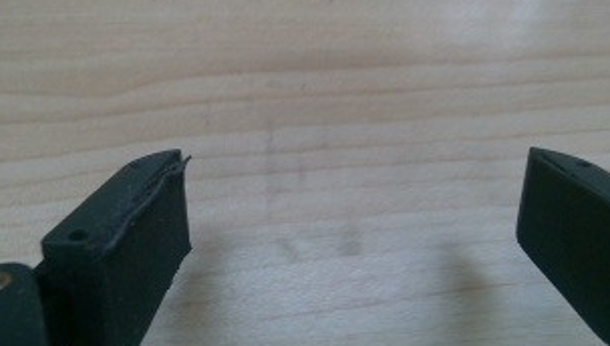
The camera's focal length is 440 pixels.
Please identify which of pixel (564, 25) and pixel (445, 260) is nearest the camera.
pixel (445, 260)
how far away is pixel (180, 49) from the camera in this shot
Use inches.
6.1 in
Can you tell how far pixel (55, 37) is from the camera, in inches?
6.1 in
What depth does the camera see pixel (216, 278) at, in inches?
4.7 in
Tell me if pixel (449, 222) is nearer to the camera than 7 in. Answer yes or no.
yes
So how far away from us is pixel (351, 119) in this picture, in inches?
5.7 in
